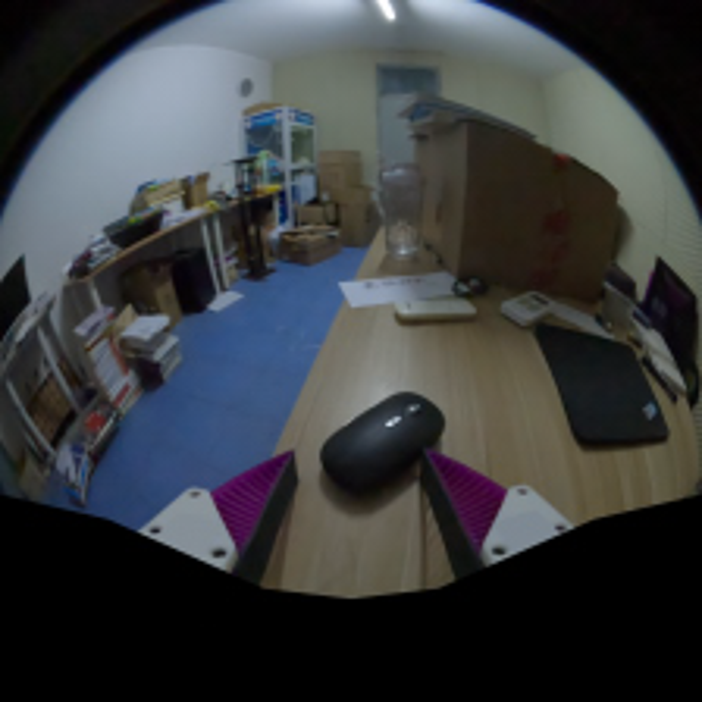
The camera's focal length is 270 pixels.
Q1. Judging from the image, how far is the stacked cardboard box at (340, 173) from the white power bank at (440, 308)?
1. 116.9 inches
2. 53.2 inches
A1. 1

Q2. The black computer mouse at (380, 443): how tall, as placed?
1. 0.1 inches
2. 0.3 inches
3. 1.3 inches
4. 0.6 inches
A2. 3

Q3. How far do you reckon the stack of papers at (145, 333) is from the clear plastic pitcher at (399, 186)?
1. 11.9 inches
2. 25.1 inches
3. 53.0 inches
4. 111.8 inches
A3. 3

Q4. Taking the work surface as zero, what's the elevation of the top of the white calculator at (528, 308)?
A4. 0.8 inches

